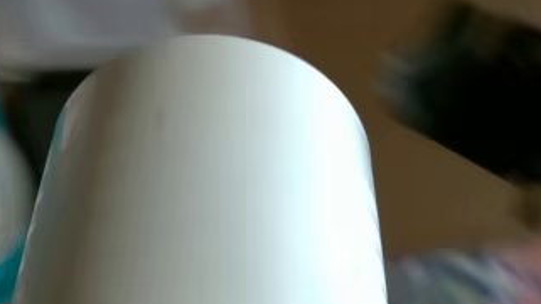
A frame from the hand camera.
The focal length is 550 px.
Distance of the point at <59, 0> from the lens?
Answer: About 56.0 cm
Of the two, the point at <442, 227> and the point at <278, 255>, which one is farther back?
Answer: The point at <442, 227>
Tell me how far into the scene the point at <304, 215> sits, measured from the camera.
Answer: About 8.9 cm
